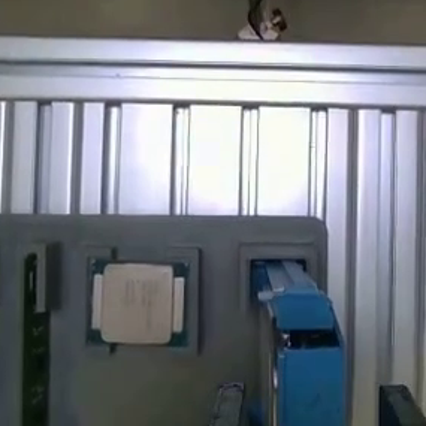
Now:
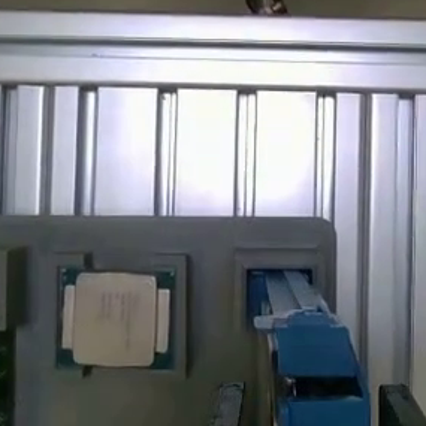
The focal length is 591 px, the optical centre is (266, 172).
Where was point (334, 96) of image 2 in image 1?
[325, 111]
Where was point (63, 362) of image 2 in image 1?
[93, 340]
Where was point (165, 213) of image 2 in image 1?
[179, 212]
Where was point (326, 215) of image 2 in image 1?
[319, 215]
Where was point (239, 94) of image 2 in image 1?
[244, 110]
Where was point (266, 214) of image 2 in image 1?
[267, 213]
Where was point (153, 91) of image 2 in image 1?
[168, 107]
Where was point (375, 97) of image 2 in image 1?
[362, 112]
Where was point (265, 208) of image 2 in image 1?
[266, 208]
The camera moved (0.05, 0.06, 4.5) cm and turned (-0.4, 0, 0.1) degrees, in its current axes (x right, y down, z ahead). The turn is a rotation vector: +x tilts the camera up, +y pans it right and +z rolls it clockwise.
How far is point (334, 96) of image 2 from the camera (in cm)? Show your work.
Match in image 1: (325, 111)
Lens distortion: small
Without the rotation = (325, 111) rotated by (0.4, 0, -0.1) degrees = (325, 107)
Disparity in y = 107 − 96 = 11 px
Pixels from centre = 107 − 172 = -65 px
Depth = (focal length × move down − pixels from centre × move ahead) ÷ disparity = (591 × 0.06 − (-65) × 4.5) ÷ 11 = (35.46 − (-292.5)) ÷ 11 = 327.96 ÷ 11 = 29.8 cm
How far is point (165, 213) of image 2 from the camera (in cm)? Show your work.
Match in image 1: (179, 212)
Lens distortion: small
Without the rotation = (179, 212) rotated by (0.4, 0, -0.1) degrees = (179, 208)
Disparity in x = 179 − 165 = 14 px
Pixels from centre = 179 − 266 = -87 px
Depth = (focal length × move right − pixels from centre × move ahead) ÷ disparity = (591 × 0.05 − (-87) × 4.5) ÷ 14 = (29.55 − (-391.5)) ÷ 14 = 421.05 ÷ 14 = 30.1 cm
